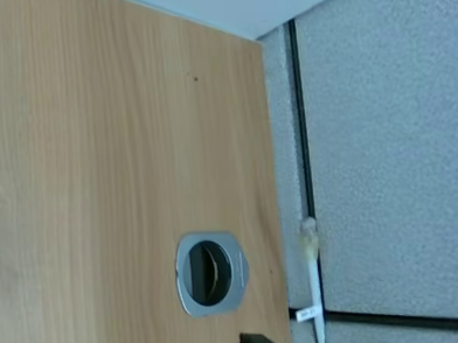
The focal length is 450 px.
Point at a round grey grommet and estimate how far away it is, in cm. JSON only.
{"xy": [212, 263], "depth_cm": 39.0}
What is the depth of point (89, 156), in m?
0.327
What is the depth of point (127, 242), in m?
0.340
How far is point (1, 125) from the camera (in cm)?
29.1
